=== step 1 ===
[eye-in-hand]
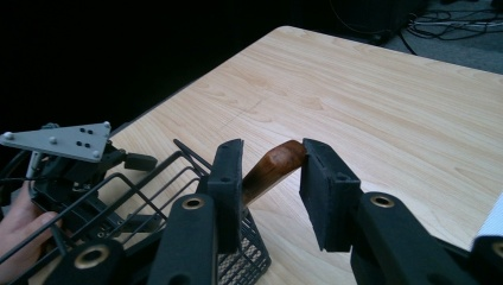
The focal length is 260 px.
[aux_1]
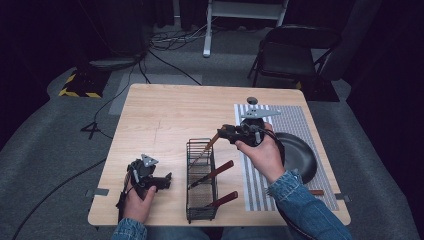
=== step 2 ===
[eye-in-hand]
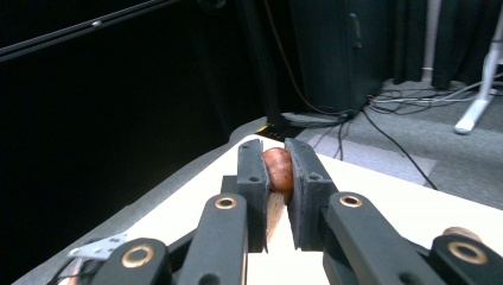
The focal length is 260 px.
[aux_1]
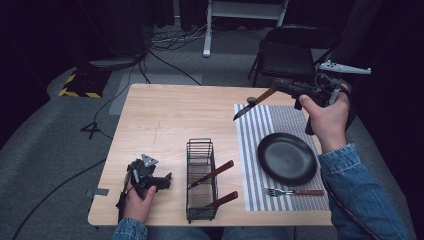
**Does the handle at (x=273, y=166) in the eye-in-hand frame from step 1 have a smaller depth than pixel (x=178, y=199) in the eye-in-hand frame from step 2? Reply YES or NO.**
YES.

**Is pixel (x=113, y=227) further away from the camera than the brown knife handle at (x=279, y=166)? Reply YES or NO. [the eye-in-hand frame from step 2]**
YES.

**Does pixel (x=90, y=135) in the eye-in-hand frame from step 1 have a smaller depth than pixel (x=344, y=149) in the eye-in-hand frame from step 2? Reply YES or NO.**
YES.

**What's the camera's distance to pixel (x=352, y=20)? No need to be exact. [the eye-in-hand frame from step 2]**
Approx. 144 centimetres.

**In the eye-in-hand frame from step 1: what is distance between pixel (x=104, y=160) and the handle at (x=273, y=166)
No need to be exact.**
Approx. 29 centimetres.

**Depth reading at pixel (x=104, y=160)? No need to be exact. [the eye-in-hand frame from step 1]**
Approx. 31 centimetres.

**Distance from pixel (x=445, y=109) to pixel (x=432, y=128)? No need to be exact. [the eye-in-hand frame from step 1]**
Approx. 4 centimetres.

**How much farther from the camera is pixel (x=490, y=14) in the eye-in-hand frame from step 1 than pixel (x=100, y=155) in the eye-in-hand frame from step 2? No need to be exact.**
20 centimetres.

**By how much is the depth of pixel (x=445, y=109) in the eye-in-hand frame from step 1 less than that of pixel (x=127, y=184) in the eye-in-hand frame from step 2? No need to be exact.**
113 centimetres.

